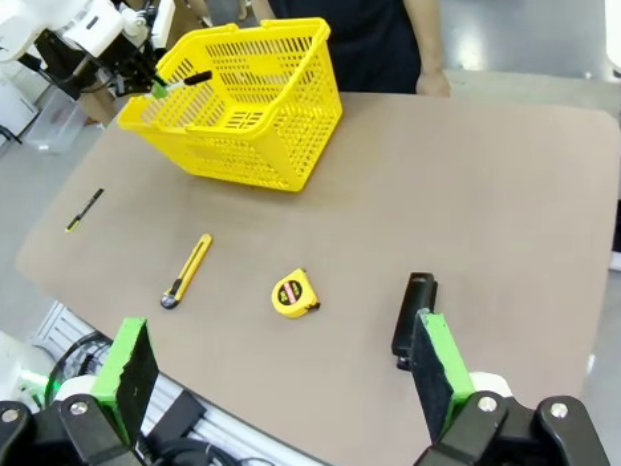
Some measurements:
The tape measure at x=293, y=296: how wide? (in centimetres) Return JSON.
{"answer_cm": 5.6}
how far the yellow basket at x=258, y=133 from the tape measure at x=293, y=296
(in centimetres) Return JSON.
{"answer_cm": 22.8}
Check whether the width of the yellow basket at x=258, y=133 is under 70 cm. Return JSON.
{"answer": true}
